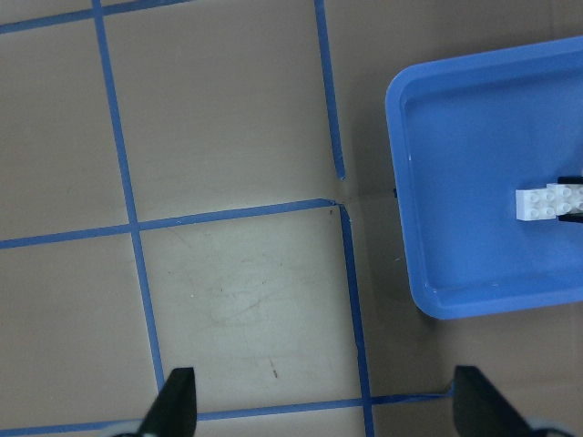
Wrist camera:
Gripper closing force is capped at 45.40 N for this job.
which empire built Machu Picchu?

The Inca Empire

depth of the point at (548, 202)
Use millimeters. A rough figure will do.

437

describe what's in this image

A top-down wrist-cam view of a tan surface marked with a grid of lines, with a blue bin at the right holding a small white and black item, and dark gripper tips at the bottom edge.

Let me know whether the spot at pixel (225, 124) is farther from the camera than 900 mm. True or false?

false

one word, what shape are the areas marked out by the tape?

Rectangular

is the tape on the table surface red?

No, the tape lines are blue.

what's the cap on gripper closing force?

45.40 N

